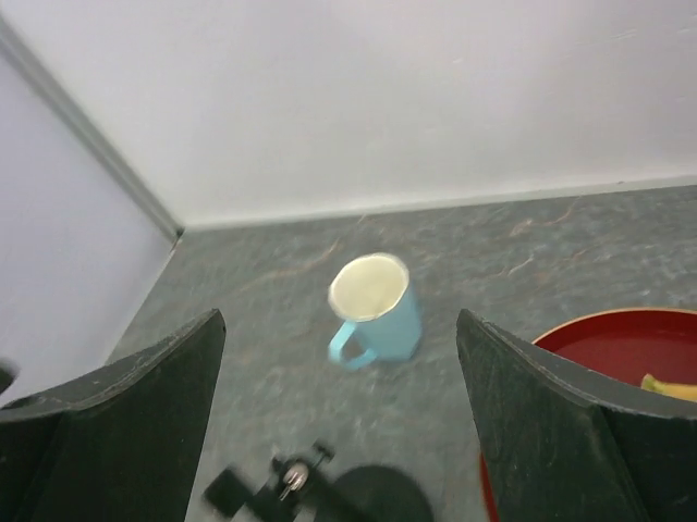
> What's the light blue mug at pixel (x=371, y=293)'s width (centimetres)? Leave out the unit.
8.7
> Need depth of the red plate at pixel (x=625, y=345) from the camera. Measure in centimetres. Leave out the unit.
41.1
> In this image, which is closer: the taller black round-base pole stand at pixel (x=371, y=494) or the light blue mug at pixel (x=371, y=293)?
taller black round-base pole stand
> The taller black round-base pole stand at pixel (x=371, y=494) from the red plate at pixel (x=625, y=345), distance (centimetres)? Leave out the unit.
28.3
